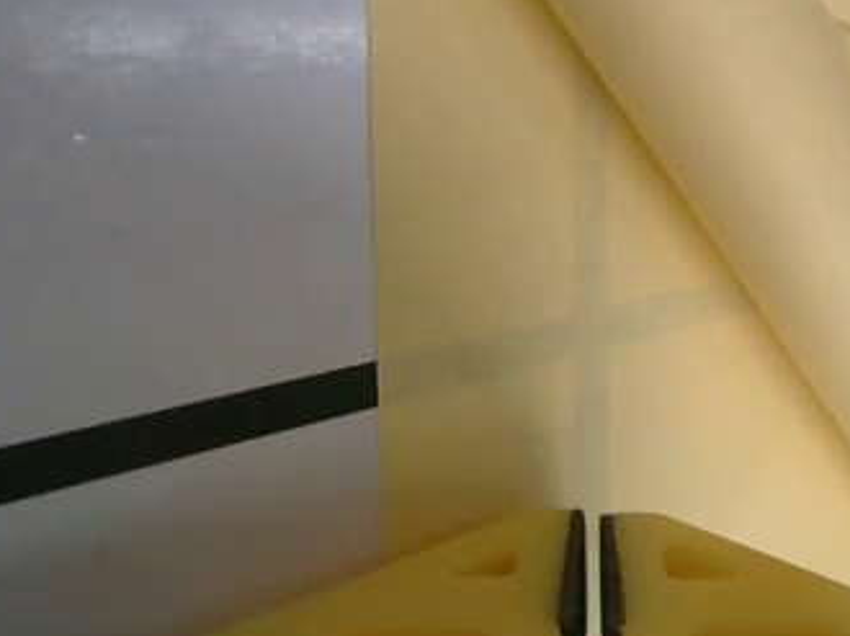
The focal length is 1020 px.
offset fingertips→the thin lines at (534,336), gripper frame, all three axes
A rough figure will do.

left by 6 mm, up by 18 mm, forward by 9 mm

